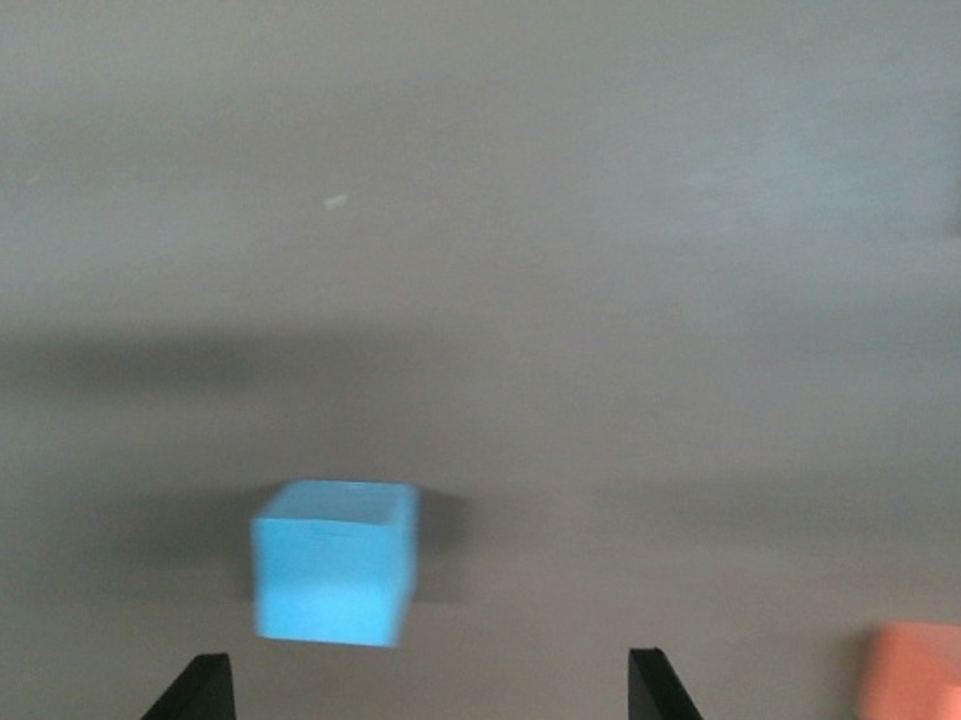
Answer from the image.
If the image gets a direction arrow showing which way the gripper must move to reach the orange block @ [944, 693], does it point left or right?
right
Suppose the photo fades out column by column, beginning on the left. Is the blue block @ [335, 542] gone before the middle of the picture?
yes
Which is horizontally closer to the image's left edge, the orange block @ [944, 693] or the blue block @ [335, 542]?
the blue block
